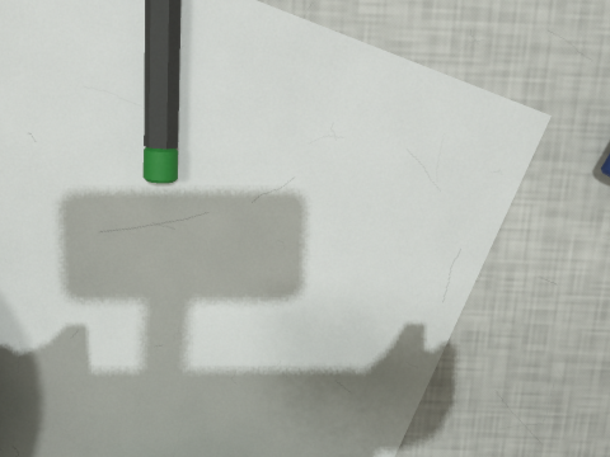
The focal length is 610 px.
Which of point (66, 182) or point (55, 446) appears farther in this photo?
point (55, 446)

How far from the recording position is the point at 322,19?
0.618 ft

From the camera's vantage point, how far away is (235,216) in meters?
0.200

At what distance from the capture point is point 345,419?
21.7 cm

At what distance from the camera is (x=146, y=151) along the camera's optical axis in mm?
185

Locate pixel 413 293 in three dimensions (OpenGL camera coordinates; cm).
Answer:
(3.7, -2.2, -20.7)

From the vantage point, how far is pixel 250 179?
19.7 centimetres

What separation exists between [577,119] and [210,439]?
0.166m

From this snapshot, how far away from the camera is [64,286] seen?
203 mm

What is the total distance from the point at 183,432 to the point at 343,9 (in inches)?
6.06

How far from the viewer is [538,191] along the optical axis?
7.98 inches

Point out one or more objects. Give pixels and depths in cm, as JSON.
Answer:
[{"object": "pencil", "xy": [162, 90], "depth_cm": 18.0}]

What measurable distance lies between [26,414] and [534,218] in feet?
0.620

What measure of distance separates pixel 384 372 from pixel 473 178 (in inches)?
2.90

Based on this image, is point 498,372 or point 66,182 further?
point 498,372

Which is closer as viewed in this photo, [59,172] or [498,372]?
[59,172]

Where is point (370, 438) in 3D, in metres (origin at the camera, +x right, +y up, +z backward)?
(0.024, -0.076, -0.219)

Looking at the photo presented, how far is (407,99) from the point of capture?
0.193 metres
